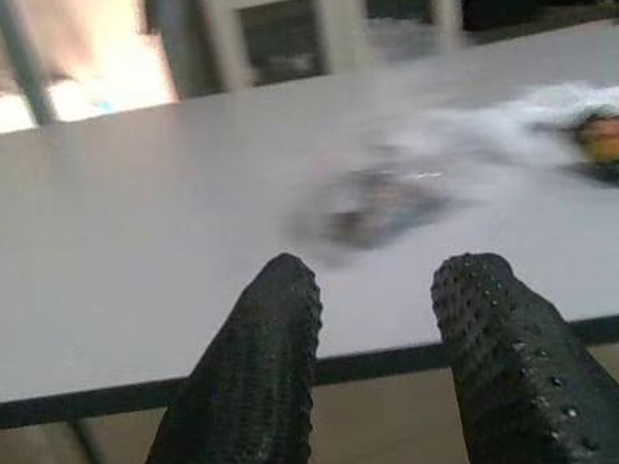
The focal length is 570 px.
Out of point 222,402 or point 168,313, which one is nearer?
point 222,402

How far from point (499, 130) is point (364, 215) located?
13.9 centimetres

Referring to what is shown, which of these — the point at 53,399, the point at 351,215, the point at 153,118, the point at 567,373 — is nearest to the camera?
the point at 567,373

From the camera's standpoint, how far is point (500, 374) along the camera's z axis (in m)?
0.07

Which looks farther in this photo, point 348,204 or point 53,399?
point 348,204

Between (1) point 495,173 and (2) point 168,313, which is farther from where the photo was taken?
(1) point 495,173

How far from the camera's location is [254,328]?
74 mm

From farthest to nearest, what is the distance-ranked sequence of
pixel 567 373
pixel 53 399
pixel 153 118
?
1. pixel 153 118
2. pixel 53 399
3. pixel 567 373

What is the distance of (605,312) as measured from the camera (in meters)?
0.22

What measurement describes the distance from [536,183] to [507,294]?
294mm

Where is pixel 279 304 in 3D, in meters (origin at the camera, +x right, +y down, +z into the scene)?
(-0.004, 0.010, 0.082)

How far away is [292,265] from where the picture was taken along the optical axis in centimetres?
9.7

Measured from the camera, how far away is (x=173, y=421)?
0.06 metres

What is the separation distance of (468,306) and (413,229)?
0.781 feet

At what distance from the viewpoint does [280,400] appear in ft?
0.21

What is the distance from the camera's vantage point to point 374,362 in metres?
0.23

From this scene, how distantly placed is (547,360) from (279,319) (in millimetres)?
35

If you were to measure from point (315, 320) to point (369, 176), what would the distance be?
233 mm

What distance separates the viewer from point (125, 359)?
262mm

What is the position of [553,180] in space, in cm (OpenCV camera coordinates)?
(15.3, -3.2, 34.5)

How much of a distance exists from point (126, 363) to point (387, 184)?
0.537 feet

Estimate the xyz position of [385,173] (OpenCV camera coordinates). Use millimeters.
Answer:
(43, -33, 317)

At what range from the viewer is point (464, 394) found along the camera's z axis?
3.15 inches
